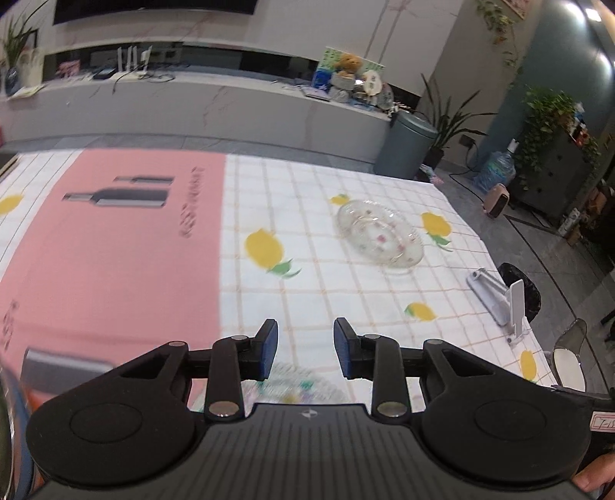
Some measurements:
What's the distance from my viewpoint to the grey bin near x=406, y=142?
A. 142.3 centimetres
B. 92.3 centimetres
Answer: A
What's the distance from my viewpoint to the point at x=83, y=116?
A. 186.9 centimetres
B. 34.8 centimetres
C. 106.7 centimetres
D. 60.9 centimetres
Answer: C
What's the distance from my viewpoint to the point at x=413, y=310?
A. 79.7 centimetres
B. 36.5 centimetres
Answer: B
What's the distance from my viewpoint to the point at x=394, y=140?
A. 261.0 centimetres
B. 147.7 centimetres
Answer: B
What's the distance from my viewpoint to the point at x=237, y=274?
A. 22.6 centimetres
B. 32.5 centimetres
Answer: B
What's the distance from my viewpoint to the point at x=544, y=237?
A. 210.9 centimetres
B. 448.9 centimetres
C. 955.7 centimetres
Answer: A
